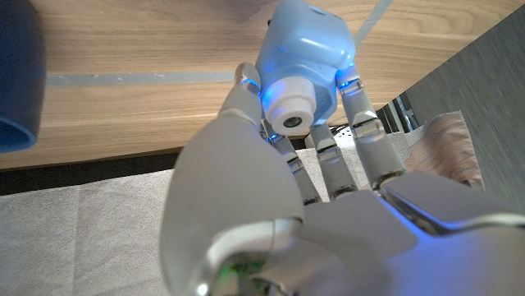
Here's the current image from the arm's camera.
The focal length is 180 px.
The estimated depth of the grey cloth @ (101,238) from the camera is 35.6 cm.
